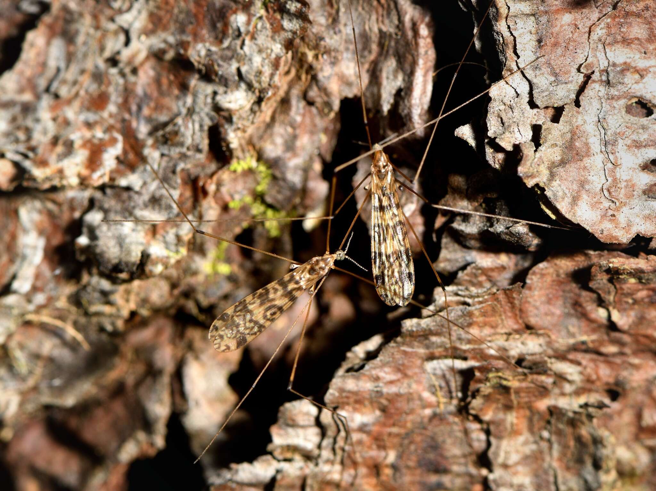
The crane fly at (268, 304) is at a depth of 0.043 m.
